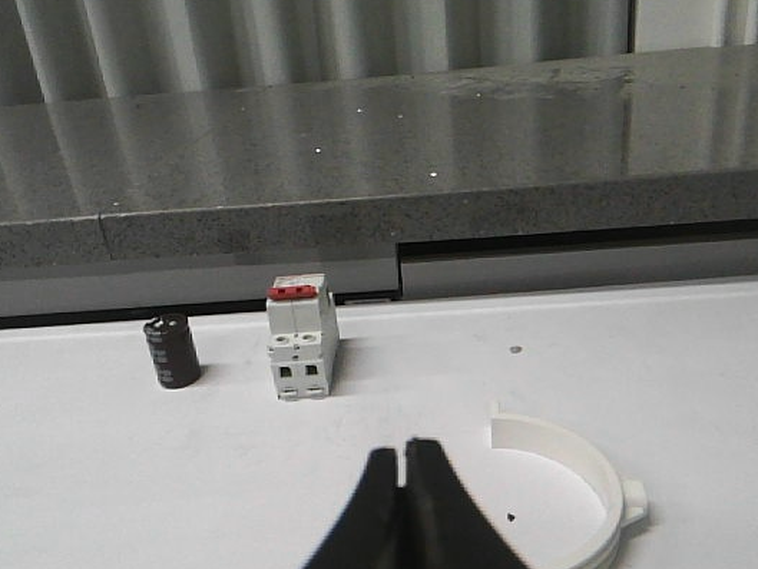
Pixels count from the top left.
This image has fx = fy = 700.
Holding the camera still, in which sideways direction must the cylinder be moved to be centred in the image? Right.
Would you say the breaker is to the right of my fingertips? No.
